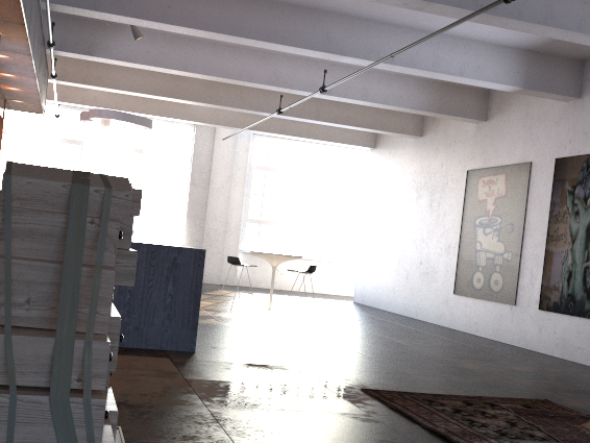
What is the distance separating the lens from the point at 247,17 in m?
11.1

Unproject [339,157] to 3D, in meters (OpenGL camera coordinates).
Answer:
(1.13, 1.61, -23.57)

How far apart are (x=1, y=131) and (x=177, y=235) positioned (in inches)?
351

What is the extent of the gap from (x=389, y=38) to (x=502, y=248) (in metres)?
4.07

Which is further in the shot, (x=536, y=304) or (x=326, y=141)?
(x=326, y=141)

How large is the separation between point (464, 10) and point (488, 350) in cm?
492

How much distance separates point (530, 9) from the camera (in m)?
8.85

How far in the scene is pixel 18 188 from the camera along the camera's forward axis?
3501mm

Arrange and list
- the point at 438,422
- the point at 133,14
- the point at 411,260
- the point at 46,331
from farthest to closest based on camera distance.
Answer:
the point at 411,260 > the point at 133,14 > the point at 438,422 > the point at 46,331

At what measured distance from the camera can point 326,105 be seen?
17.4 m

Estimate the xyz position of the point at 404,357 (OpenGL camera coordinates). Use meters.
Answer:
(1.21, -1.50, -10.07)

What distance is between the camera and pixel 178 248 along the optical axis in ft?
28.3

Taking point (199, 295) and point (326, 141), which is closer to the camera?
point (199, 295)

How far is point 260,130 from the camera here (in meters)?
20.0

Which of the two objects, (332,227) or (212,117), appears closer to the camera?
(212,117)

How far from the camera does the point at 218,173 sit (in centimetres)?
2243

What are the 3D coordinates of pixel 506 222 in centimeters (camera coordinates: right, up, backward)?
(321, -1, -1387)

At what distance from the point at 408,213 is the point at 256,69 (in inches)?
208

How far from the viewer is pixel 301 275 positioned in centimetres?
2321

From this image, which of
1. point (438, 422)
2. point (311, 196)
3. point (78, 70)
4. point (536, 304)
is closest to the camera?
point (438, 422)

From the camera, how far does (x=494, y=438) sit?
5.58 metres

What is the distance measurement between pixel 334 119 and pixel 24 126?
26.0ft

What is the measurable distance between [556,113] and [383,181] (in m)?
7.27
